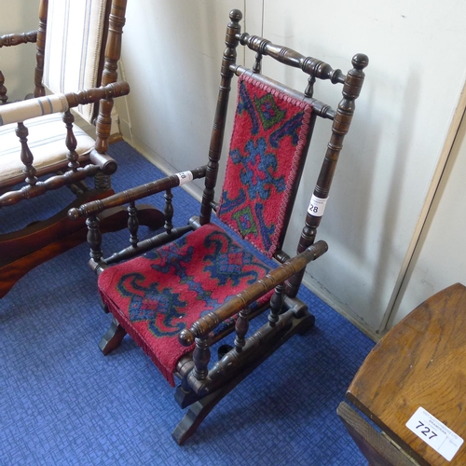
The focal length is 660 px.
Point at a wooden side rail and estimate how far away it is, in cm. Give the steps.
Position in the image: (242, 343)
Edge pixels: (177, 397), (324, 242)
Size in pixels = √((324 − 177)² + (397 − 242)²) = 214 px
Physical size ≈ 33.4 cm
Depth = focal length × physical size / size in pixels = 660 × 33.4 / 214 = 103.0 cm
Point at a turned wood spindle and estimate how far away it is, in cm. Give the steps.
Position in the image: (331, 156)
Edge pixels: (292, 295), (359, 53)
Size in pixels = √((359 − 292)² + (295 − 53)²) = 251 px
Physical size ≈ 38.6 cm
Depth = focal length × physical size / size in pixels = 660 × 38.6 / 251 = 101.5 cm
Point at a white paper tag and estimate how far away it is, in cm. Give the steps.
Position in the image: (434, 433)
Edge pixels: (412, 416), (456, 451)
Size in pixels = √((456 − 412)² + (451 − 416)²) = 56 px
Physical size ≈ 7.2 cm
Depth = focal length × physical size / size in pixels = 660 × 7.2 / 56 = 84.9 cm
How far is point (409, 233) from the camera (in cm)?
112.1
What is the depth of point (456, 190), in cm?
103.6
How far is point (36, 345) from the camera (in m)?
1.32
